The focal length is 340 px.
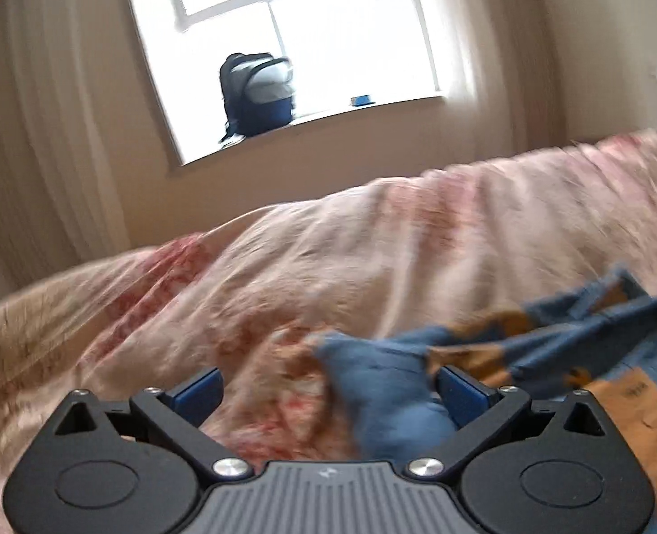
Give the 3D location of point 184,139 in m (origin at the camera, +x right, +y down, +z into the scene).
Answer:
(-0.687, -0.624, 1.419)

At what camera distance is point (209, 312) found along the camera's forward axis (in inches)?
8.52

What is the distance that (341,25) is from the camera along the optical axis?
1.649 m

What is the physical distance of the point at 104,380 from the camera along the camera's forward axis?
185 millimetres

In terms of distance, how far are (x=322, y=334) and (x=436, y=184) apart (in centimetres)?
20.0

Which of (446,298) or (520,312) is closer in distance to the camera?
(520,312)

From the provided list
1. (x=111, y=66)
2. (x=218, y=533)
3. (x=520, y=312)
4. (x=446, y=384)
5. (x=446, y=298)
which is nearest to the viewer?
(x=218, y=533)

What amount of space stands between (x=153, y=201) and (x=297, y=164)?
714 millimetres

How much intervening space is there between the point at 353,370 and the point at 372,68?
204.7 centimetres

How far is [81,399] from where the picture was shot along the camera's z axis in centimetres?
7.2

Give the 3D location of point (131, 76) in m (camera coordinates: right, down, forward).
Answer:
(-0.916, -0.916, 1.173)

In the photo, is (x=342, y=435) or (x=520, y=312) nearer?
(x=342, y=435)

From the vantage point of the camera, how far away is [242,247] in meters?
0.280

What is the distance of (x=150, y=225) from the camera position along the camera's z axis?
147.1 centimetres

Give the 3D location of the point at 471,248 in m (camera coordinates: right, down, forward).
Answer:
(0.099, -0.014, 0.217)

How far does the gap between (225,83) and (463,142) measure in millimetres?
1141

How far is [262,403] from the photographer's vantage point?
0.158 metres

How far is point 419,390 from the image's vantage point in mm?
134

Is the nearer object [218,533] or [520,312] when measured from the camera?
[218,533]

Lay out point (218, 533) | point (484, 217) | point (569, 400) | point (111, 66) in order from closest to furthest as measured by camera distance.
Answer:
point (218, 533), point (569, 400), point (484, 217), point (111, 66)

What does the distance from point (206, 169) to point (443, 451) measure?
5.117 ft

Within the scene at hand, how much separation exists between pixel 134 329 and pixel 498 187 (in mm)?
337

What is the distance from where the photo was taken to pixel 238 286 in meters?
0.236
